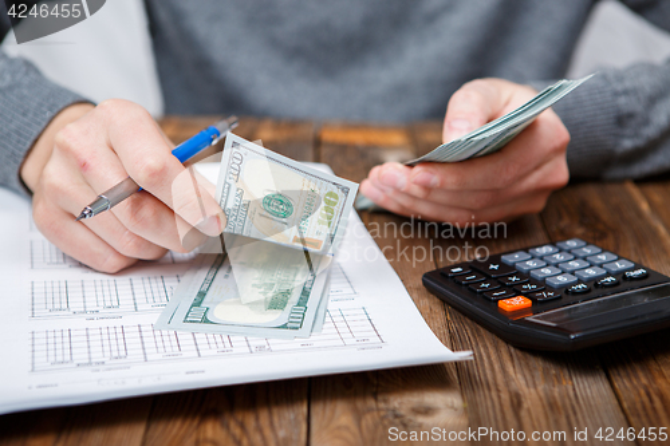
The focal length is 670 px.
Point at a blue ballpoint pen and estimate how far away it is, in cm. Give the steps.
Position in the image: (177, 153)
Opposite edges: (77, 220), (236, 118)
Size in pixels = sqrt((236 - 77)^2 + (220 - 118)^2) = 189 px
Real size: about 10.5 cm
Depth = focal length * real size / size in pixels = 670 * 10.5 / 189 = 37.2 cm
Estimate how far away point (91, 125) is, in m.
0.37
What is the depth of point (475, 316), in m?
0.34
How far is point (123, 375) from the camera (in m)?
0.29
